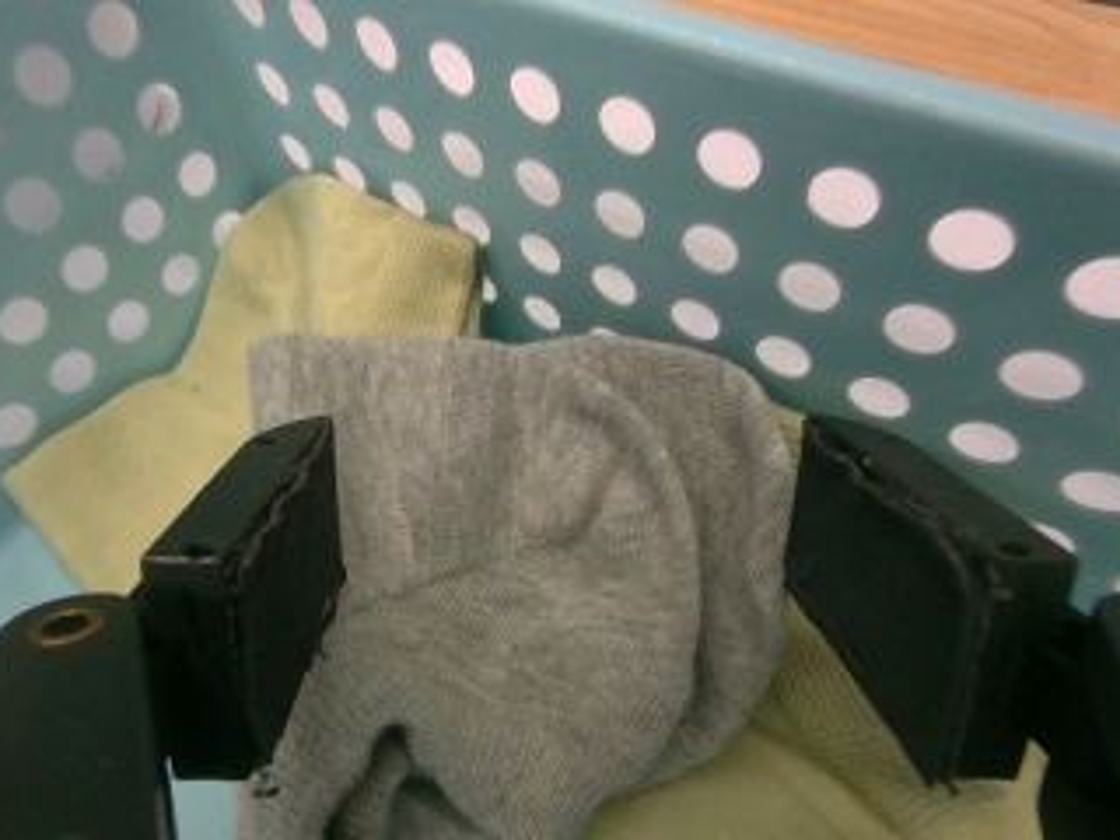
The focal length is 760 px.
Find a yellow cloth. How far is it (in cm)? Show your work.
Position in the image: (337, 267)
Edges: (28, 517), (426, 224)
Size in the image = √((426 − 28)² + (517 − 224)²) = 494 px
Real size ≈ 9.5 cm
Distance from the camera = focal length × real size / size in the image = 760 × 9.5 / 494 = 14.6 cm
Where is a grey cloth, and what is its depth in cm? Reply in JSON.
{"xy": [551, 642], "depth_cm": 11.0}
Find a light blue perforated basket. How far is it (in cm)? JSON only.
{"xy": [953, 253], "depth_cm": 9.0}
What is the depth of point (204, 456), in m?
0.152
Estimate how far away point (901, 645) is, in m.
0.076
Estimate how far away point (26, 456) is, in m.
0.149
